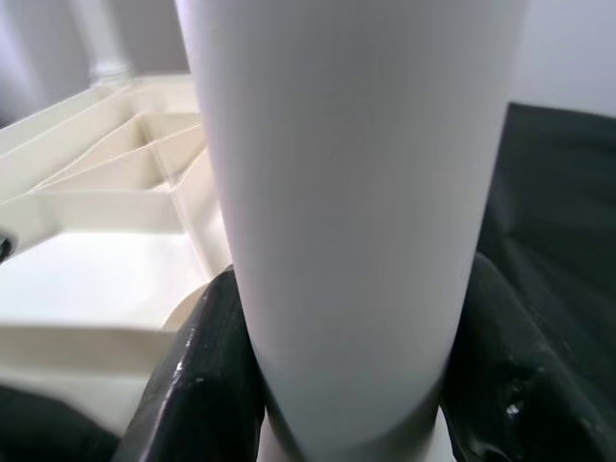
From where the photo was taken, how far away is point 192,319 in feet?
0.209

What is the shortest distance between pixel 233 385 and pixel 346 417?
1.8 centimetres

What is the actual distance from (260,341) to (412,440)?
3.1 cm

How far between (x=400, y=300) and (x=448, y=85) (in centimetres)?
2.8

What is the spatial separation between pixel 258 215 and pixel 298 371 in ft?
0.078

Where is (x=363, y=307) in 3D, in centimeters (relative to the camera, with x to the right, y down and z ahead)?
(0.7, 1.1, 5.2)

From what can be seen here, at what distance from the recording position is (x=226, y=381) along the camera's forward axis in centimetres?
5.5

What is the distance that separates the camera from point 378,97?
4.7cm

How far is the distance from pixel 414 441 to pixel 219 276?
43 mm

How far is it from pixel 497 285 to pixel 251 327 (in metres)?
0.040

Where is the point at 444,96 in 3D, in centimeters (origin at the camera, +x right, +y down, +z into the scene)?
(1.7, -1.6, 4.8)

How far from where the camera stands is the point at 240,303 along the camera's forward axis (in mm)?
65

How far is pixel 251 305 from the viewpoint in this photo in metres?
0.057

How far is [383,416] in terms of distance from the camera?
59mm

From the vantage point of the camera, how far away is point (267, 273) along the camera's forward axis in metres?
0.053

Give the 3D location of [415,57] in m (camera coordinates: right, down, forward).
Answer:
(0.012, -0.020, 0.045)

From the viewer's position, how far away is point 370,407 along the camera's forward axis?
5.8 cm

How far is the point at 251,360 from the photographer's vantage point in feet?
0.202
